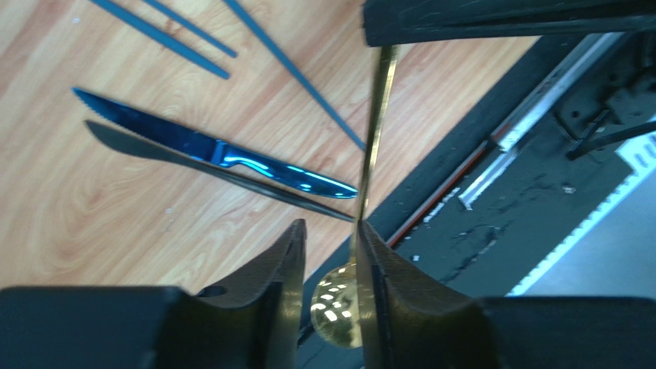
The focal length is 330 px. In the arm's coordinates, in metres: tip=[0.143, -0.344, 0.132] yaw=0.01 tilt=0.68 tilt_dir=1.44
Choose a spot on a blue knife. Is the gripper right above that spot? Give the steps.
Blue knife: at (231, 158)
Where the gripper would land: (315, 180)
Error right in the picture ≈ -0.064 m
Error up in the picture ≈ 0.019 m
Picture right, in the arm's axes = (cos(yaw), sin(yaw)) = (cos(0.01), sin(0.01)) = (1.000, 0.010)
Picture up, in the arm's axes = (-sin(yaw), cos(yaw)) = (-0.010, 1.000)
Move = error right · picture right + error up · picture up = -0.064 · (1.000, 0.010) + 0.019 · (-0.010, 1.000) = (-0.064, 0.018) m
New position = tip + move = (0.143, -0.344) + (-0.064, 0.018) = (0.079, -0.326) m
Distance to move = √((-0.064)² + 0.018²) = 0.066 m
Lined up (within 0.02 m)? 0.066 ≥ 0.02, so no
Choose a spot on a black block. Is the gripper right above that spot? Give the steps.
Black block: at (501, 19)
Where the gripper would land: (315, 180)
Error right in the picture ≈ 0.040 m
Error up in the picture ≈ 0.075 m
Picture right, in the arm's axes = (cos(yaw), sin(yaw)) = (cos(0.01), sin(0.01)) = (1.000, 0.010)
Picture up, in the arm's axes = (-sin(yaw), cos(yaw)) = (-0.010, 1.000)
Move = error right · picture right + error up · picture up = 0.040 · (1.000, 0.010) + 0.075 · (-0.010, 1.000) = (0.039, 0.075) m
New position = tip + move = (0.143, -0.344) + (0.039, 0.075) = (0.182, -0.269) m
Distance to move = √(0.039² + 0.075²) = 0.085 m
Lined up (within 0.02 m)? 0.085 ≥ 0.02, so no
